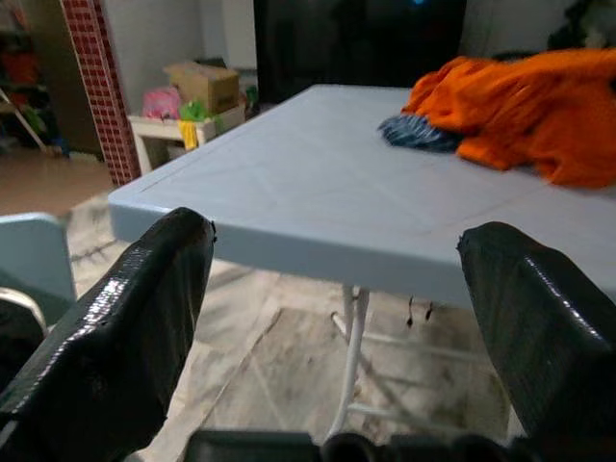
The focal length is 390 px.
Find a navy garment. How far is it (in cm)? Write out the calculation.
Pixel: (405, 130)
Edge pixels: (379, 126), (461, 139)
Size in the image = sqrt((461 - 379)^2 + (139 - 126)^2) = 83 px
Physical size: about 10.6 cm
Depth = focal length * physical size / size in the image = 390 * 10.6 / 83 = 49.8 cm
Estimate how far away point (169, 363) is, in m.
0.077
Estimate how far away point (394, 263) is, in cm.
28.4
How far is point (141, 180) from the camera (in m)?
0.390
